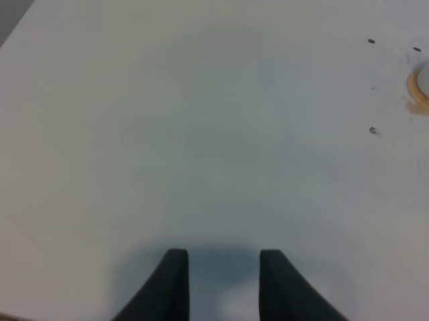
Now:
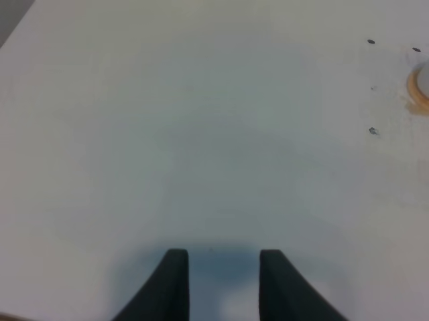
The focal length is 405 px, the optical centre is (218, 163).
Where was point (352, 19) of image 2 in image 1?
[353, 19]
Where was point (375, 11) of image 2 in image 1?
[376, 11]
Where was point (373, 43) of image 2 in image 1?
[373, 42]
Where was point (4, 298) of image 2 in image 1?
[4, 298]
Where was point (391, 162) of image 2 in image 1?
[391, 162]
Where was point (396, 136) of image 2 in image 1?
[396, 135]
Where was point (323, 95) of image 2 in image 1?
[323, 95]
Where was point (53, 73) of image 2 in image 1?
[54, 74]
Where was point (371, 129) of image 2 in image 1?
[371, 129]
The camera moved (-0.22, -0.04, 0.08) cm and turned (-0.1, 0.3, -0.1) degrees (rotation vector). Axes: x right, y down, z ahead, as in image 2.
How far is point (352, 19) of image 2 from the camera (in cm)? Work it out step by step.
In image 1: (353, 19)
Lens distortion: small
Corrected for the turn = (353, 19) rotated by (0.1, -0.3, 0.1) degrees = (351, 19)
Parallax in x = 351 − 352 = -1 px, too small to triangulate
Depth by eye ≈ 50.7 cm
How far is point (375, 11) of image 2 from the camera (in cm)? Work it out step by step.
In image 1: (376, 11)
Lens distortion: small
Corrected for the turn = (376, 11) rotated by (0.1, -0.3, 0.1) degrees = (374, 11)
Parallax in x = 374 − 375 = -1 px, too small to triangulate
Depth by eye ≈ 51.8 cm
